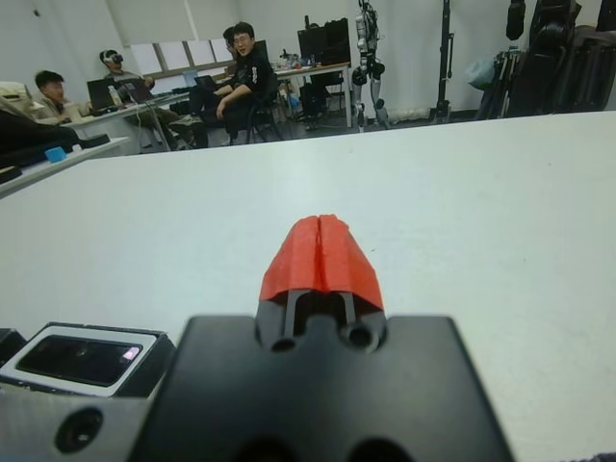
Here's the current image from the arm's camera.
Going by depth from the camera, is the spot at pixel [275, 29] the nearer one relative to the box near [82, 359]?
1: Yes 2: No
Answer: 2
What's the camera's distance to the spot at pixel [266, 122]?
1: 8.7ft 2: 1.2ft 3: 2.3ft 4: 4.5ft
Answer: 1
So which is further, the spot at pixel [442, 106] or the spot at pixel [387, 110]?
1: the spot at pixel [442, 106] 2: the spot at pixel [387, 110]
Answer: 2
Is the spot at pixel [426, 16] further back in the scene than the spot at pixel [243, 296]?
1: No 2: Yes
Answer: 2
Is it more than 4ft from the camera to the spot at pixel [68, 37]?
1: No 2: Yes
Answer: 2
